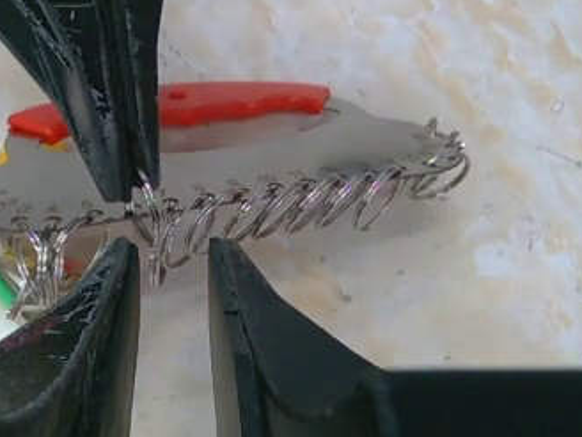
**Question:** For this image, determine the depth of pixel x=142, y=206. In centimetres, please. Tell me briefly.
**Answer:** Pixel x=142, y=206 appears at a camera distance of 17.6 centimetres.

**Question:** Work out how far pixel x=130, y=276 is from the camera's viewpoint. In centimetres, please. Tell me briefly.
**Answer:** The camera is separated from pixel x=130, y=276 by 12.5 centimetres.

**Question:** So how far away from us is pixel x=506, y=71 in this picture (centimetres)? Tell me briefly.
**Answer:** From where the picture was taken, pixel x=506, y=71 is about 29.3 centimetres away.

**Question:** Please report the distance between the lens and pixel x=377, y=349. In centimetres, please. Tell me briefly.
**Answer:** Pixel x=377, y=349 sits 24.5 centimetres from the camera.

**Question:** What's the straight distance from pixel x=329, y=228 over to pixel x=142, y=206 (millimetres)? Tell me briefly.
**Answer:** Straight-line distance, pixel x=329, y=228 to pixel x=142, y=206: 94 millimetres.

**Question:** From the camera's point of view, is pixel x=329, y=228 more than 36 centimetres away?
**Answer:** No.

